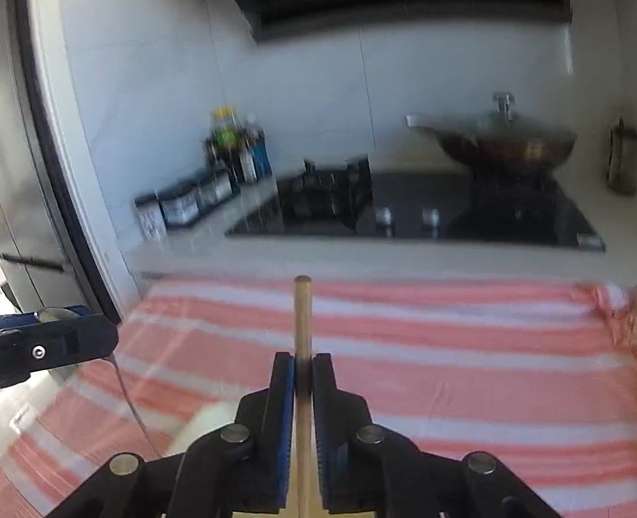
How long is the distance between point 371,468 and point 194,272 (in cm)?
65.2

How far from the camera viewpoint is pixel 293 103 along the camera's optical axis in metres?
1.038

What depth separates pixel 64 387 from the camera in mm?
454

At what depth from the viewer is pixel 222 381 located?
44.8 centimetres

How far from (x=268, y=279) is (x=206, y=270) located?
13.7 centimetres

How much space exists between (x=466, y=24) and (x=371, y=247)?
0.704m

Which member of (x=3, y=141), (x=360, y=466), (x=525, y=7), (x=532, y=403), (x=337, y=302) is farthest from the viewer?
(x=3, y=141)

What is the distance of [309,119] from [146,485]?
3.604 ft

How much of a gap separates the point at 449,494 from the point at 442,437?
309 millimetres

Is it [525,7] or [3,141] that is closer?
[525,7]

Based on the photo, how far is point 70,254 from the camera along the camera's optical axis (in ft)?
2.384

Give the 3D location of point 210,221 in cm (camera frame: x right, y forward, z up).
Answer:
(-26.3, 85.1, 9.2)

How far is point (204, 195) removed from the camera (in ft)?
2.906

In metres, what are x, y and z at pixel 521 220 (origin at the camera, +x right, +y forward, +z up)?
(0.392, 0.613, 0.076)

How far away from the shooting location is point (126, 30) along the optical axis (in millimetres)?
674

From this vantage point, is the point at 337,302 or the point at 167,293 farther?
the point at 167,293

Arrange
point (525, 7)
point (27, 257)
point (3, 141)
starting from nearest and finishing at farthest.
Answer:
point (525, 7) < point (3, 141) < point (27, 257)

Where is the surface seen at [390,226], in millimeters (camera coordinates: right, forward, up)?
(134, 660, 61)

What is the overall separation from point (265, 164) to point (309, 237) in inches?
21.36

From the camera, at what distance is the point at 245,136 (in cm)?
103.8

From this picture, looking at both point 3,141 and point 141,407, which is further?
point 3,141

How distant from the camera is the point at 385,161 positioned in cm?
104.0

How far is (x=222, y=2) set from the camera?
925 millimetres
